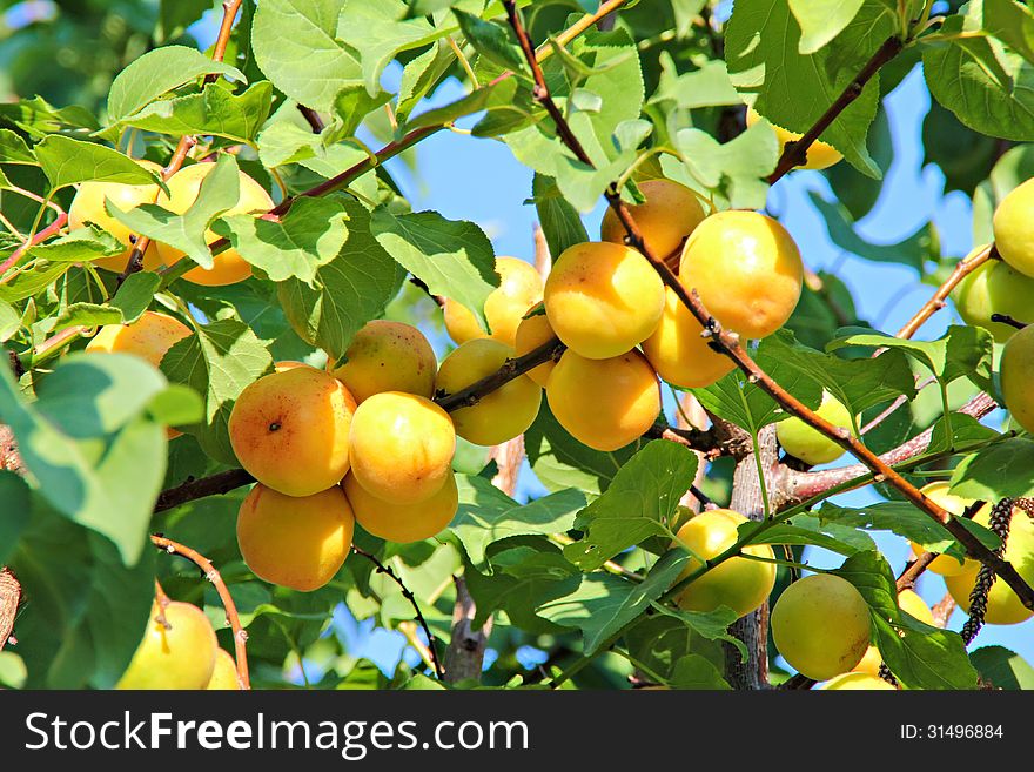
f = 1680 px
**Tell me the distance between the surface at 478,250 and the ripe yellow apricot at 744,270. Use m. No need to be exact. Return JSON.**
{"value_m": 0.11}

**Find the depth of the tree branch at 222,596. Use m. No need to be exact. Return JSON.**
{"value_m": 0.61}

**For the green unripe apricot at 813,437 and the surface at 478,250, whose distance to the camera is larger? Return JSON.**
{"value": "green unripe apricot at 813,437"}

